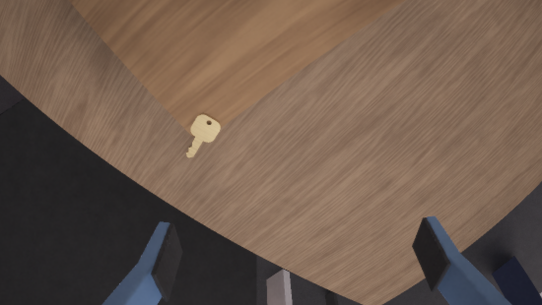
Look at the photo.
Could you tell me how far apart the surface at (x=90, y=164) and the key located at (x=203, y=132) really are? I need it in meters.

It's about 0.475 meters.

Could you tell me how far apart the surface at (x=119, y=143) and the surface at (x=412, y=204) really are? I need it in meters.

It's about 0.282 meters.

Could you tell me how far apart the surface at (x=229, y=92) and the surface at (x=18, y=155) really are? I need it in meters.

It's about 0.499 meters.

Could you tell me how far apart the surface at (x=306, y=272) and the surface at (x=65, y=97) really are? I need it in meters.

It's about 0.305 meters.

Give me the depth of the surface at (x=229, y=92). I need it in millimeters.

I'd estimate 211 millimeters.

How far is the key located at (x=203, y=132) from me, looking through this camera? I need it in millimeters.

Close to 223 millimeters.

